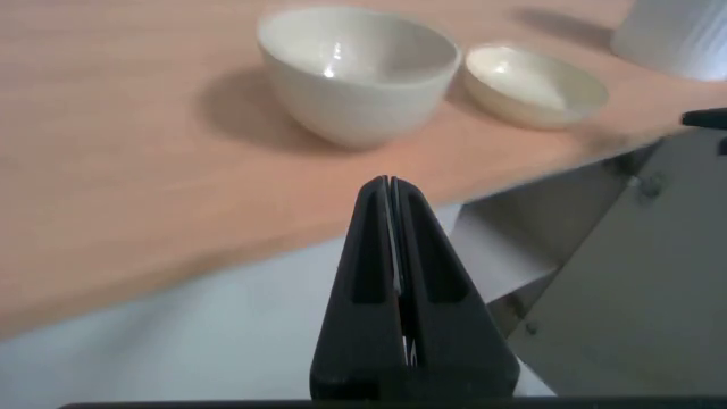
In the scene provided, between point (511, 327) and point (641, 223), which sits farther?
point (511, 327)

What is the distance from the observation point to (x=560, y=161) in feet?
1.127

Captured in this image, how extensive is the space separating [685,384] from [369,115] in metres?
0.782

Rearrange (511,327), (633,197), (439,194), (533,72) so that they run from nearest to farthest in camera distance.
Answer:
(439,194) → (533,72) → (633,197) → (511,327)

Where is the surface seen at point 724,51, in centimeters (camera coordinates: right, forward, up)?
(50.9, 51.6, 22.3)

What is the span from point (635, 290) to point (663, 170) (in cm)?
22.0

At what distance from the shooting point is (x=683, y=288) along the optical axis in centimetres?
59.9

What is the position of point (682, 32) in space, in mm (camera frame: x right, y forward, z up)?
(456, 522, 253)

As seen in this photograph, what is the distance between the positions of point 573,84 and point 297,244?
0.372 m

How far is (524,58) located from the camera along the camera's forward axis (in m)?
0.445

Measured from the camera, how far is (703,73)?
541 mm

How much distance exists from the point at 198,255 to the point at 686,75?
707 millimetres

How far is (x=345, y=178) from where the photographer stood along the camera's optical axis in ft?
0.943

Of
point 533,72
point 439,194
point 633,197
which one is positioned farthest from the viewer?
point 633,197

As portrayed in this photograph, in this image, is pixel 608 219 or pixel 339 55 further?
pixel 608 219

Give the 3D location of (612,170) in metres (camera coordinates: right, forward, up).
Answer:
(0.432, 0.633, 0.067)

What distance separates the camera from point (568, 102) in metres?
0.416

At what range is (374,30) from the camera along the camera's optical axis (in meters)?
0.362

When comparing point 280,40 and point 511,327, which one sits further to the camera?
point 511,327

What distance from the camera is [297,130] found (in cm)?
31.9

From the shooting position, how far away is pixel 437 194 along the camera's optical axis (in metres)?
0.285

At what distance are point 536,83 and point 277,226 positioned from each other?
1.202 ft

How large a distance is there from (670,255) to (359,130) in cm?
61.7
